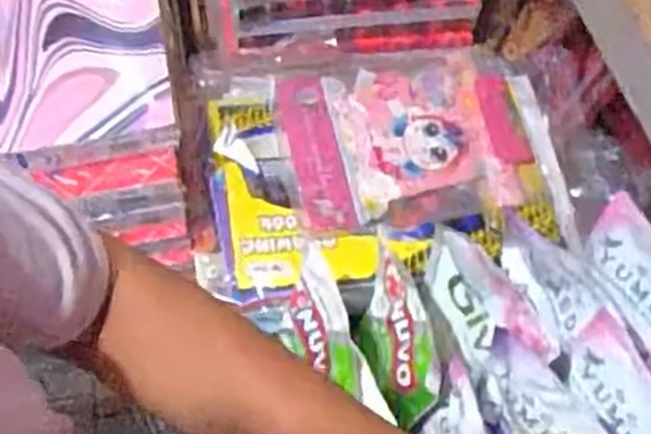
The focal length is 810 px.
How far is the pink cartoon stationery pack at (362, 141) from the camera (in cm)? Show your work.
Edges: (203, 91), (530, 82)
Actual span ≈ 30.6 cm
Span in the image = √((530 - 203)² + (91 - 82)²) = 327 px
Distance from the camera = focal length × actual span / span in the image = 810 × 30.6 / 327 = 75.8 cm
